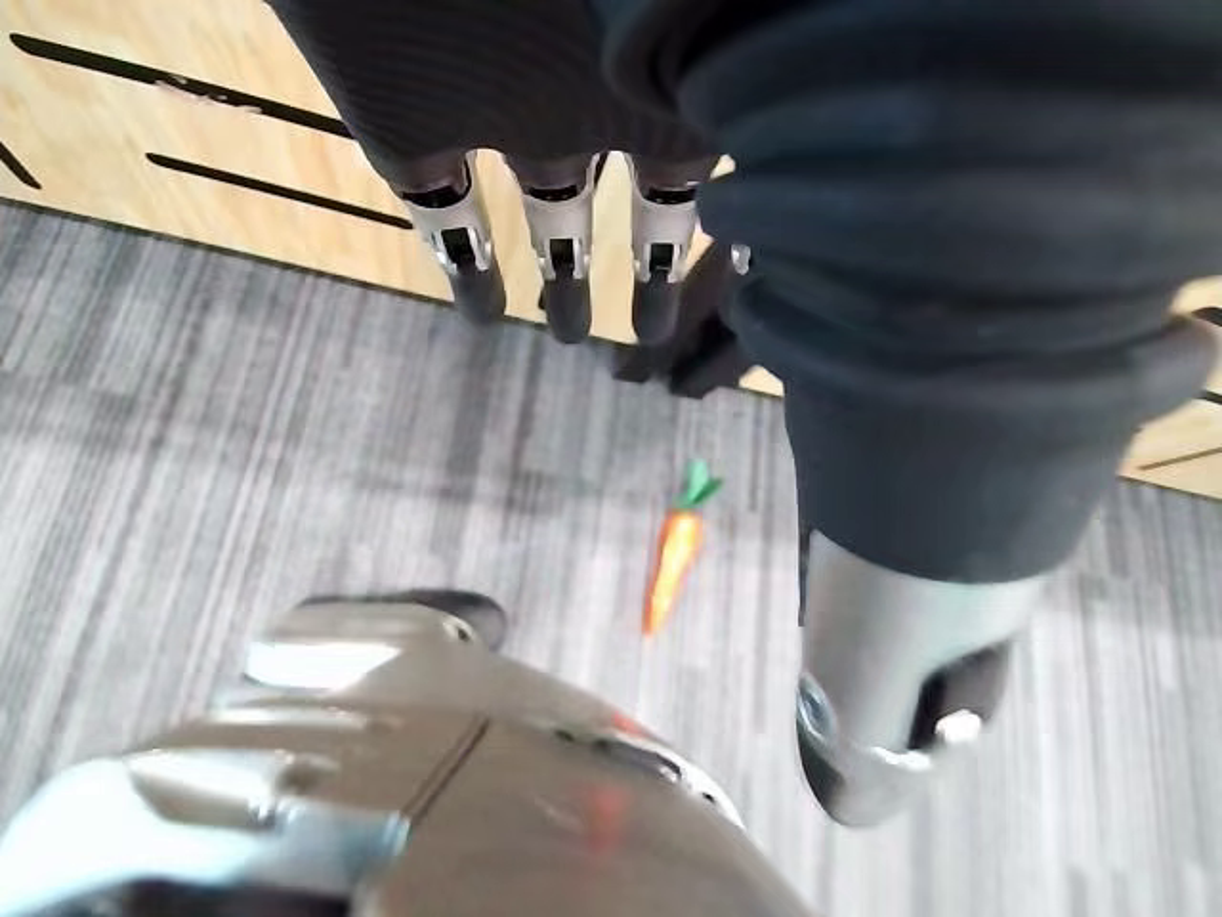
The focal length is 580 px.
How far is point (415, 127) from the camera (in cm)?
8.8
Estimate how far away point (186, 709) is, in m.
0.51
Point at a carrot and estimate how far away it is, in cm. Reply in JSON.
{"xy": [680, 539], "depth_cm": 65.9}
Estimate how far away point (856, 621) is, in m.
0.09
